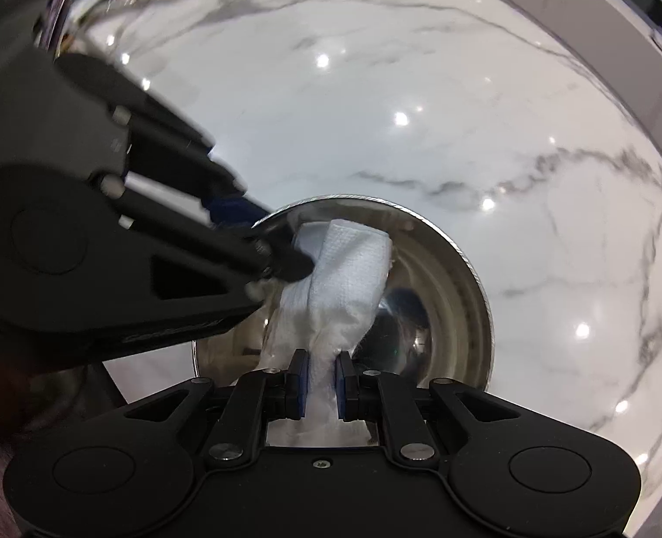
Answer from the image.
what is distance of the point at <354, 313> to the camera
13.9 centimetres

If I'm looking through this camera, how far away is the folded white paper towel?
14.3 centimetres

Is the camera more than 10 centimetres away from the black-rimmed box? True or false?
not in view

